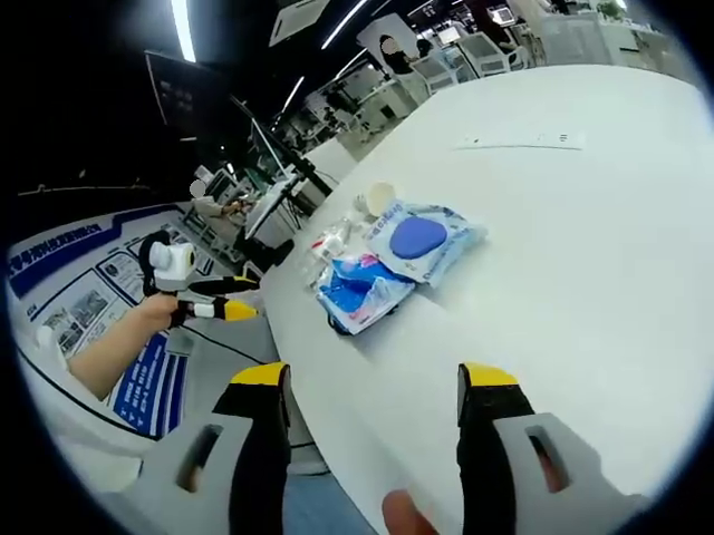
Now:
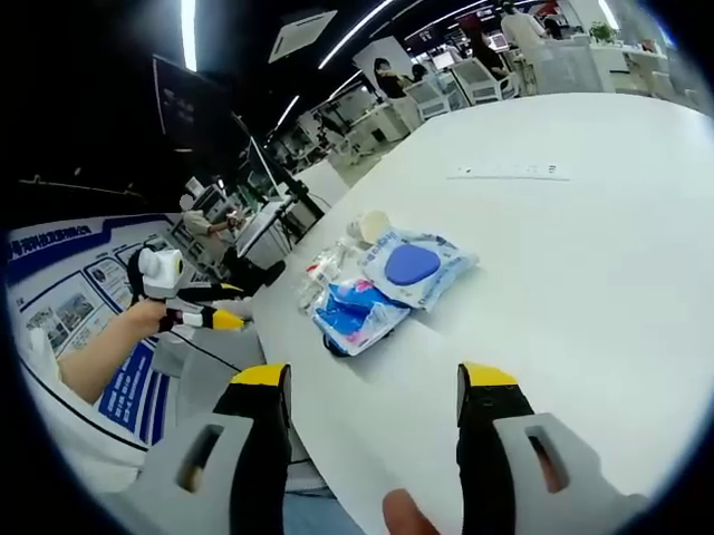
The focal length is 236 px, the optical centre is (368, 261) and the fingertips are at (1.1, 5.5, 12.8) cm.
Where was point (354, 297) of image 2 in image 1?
[358, 272]
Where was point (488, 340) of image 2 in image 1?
[495, 318]
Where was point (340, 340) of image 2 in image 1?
[343, 318]
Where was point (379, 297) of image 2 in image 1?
[384, 271]
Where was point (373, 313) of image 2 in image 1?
[375, 288]
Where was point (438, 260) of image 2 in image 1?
[445, 232]
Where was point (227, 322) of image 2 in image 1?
[239, 313]
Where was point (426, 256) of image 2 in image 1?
[433, 228]
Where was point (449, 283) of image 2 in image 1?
[456, 256]
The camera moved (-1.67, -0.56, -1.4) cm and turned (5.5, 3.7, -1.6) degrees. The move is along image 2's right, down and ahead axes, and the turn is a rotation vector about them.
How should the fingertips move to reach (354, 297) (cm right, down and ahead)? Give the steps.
In image 1: (358, 272)
Lens distortion: small
With the camera's turn undone = (358, 272) rotated by (-5.5, -3.7, 1.6) degrees = (342, 294)
Shift in x = 342 - 354 = -12 px
Pixels from centre = 342 - 368 = -26 px
Depth = (focal length * move right - pixels from centre * move ahead) / shift = (236 * (-1.67) - (-26) * (-1.4)) / (-12) = (-394.12 - 36.4) / (-12) = -430.52 / (-12) = 35.9 cm
Right of the camera = (x - centre x) * depth / focal length = (354 - 368) * 35.9 / 236 = -2.1 cm
Down from the camera = (y - centre y) * depth / focal length = (297 - 261) * 35.9 / 236 = 5.5 cm
Offset = (right, down, depth) - fingertips = (-2.1, 5.5, 35.9) - (1.1, 5.5, 12.8) = (-3.2, 0.0, 23.1) cm
Between the fingers? no
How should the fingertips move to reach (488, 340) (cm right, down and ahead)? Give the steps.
In image 1: (495, 318)
Lens distortion: too large to triangulate
Estimated depth: about 22.2 cm
Right of the camera: about 12.9 cm
Down from the camera: about 8.6 cm
Offset = (right, down, depth) - fingertips = (12.9, 8.6, 22.2) - (1.1, 5.5, 12.8) = (11.8, 3.1, 9.4) cm
Between the fingers? no
